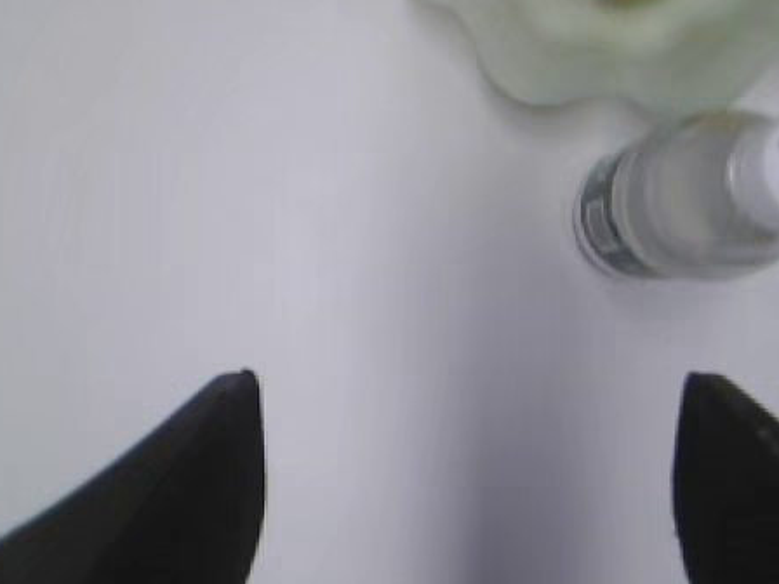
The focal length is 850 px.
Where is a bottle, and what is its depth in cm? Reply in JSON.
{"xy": [710, 200], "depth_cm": 25.2}
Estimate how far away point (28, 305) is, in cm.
36.6
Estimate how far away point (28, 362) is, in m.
0.36
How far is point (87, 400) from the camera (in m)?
0.36
